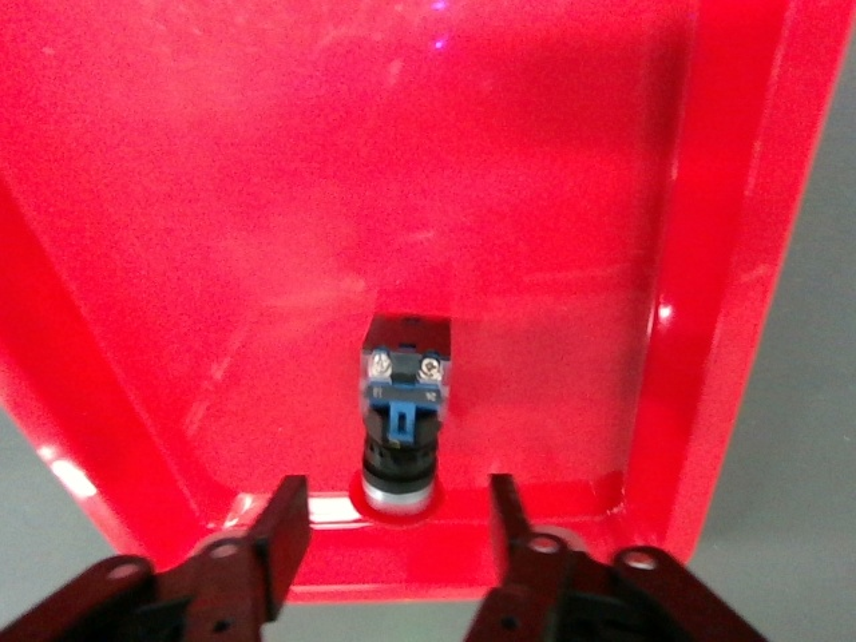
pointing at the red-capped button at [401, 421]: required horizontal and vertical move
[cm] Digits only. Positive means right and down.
[0.1, -3.1]
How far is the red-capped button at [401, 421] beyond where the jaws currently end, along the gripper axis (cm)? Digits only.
0.6
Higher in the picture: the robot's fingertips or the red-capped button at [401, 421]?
the red-capped button at [401, 421]
